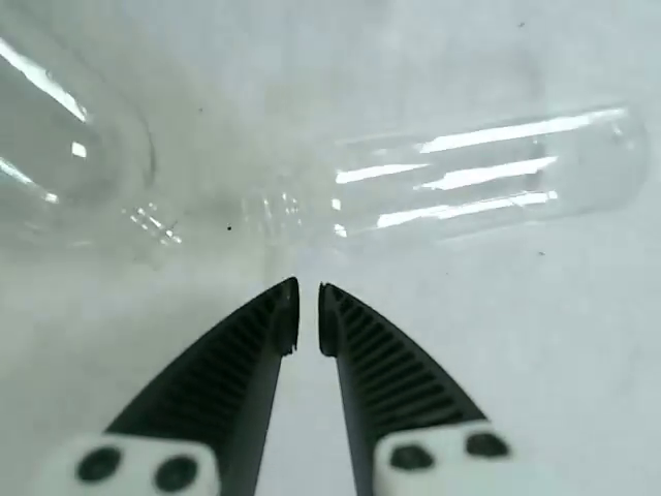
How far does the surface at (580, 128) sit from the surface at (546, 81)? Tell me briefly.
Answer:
Estimated: 0.9 inches.
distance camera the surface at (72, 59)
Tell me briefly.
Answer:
Roughly 5.5 inches.
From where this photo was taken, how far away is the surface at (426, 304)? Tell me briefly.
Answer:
About 7.0 inches.
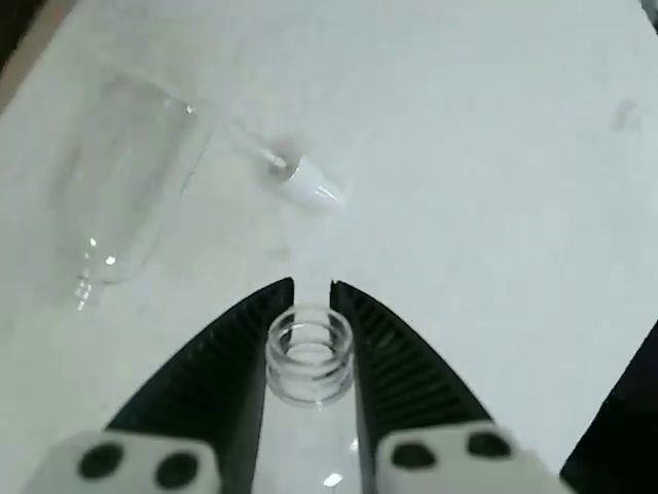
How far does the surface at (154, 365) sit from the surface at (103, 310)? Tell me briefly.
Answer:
Estimated: 1.7 inches.
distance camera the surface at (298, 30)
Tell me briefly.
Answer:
Roughly 10.2 inches.
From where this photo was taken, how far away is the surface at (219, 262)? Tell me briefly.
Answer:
About 10.6 inches.
